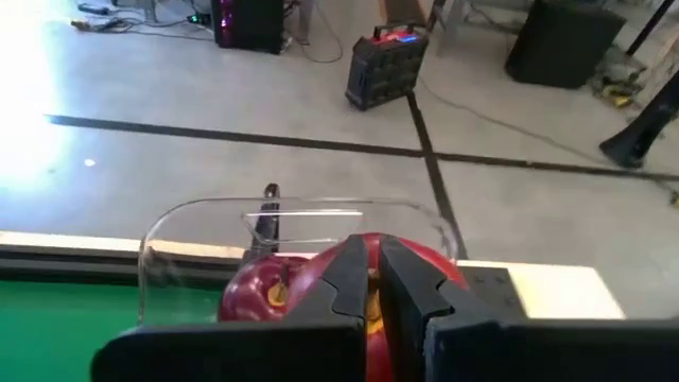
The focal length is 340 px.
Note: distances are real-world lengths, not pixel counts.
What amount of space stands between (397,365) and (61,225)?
1.633 m

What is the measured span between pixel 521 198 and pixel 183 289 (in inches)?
75.75

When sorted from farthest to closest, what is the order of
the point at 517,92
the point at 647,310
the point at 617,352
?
the point at 517,92, the point at 647,310, the point at 617,352

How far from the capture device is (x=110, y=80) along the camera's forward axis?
79.35 inches

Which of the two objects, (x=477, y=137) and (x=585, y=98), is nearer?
(x=477, y=137)

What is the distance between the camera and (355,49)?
6.456ft

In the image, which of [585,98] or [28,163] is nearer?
[28,163]

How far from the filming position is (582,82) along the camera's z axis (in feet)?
9.907

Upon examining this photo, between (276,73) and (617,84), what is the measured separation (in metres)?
3.154

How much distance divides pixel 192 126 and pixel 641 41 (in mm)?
4070

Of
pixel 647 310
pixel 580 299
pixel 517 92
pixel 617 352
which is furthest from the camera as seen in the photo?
pixel 517 92

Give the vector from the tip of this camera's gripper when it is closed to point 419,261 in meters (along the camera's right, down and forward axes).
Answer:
(0.007, -0.001, -0.026)

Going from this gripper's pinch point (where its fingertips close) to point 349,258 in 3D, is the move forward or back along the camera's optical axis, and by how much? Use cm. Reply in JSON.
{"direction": "back", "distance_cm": 2.4}

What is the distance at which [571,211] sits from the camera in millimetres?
1854

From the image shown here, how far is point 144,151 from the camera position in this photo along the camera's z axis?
1.633 metres

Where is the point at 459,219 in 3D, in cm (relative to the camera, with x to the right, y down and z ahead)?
(55.0, 14.1, 167.5)

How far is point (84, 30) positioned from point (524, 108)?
3.307 metres

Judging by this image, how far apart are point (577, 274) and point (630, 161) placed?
263.3 cm

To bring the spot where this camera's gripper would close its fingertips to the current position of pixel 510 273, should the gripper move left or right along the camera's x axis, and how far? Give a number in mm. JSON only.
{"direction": "right", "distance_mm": 136}

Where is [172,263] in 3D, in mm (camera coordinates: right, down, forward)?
(-137, 57, 266)

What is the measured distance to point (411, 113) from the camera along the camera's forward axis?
228.8 cm

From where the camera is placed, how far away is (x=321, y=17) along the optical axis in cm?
330.1

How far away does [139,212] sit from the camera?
1.378m

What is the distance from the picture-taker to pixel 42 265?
24.6 centimetres

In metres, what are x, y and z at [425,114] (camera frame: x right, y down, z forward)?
(0.530, -0.517, 2.316)

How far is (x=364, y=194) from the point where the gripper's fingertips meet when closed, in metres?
1.549

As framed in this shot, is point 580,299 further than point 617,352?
Yes
